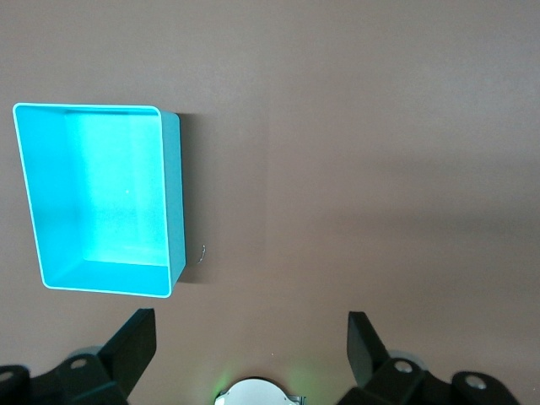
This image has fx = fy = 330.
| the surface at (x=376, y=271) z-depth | 627 millimetres. |
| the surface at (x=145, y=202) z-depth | 635 millimetres. |
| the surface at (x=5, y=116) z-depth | 611 millimetres. |
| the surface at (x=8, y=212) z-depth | 664 millimetres. |
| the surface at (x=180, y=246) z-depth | 620 millimetres. |
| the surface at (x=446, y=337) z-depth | 651 millimetres. |
